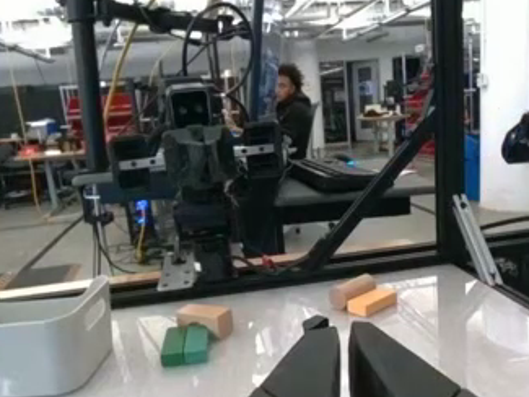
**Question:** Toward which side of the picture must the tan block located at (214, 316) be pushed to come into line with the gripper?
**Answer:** right

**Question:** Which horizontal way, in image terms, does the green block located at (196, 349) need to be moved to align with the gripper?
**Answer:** right

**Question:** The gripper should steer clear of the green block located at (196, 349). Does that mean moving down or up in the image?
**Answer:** up

